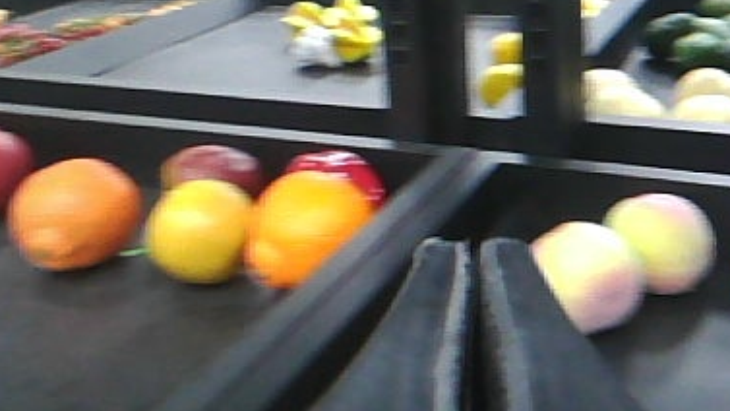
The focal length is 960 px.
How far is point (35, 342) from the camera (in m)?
0.697
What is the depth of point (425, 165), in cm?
85.6
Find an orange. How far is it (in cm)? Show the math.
Position in the image: (74, 214)
Edge pixels: (68, 159), (80, 269)
Size in pixels = √((80 − 68)² + (269 − 159)²) = 111 px
True size ≈ 9.1 cm
Depth = focal length × true size / size in pixels = 960 × 9.1 / 111 = 78.7 cm
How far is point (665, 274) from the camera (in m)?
0.706
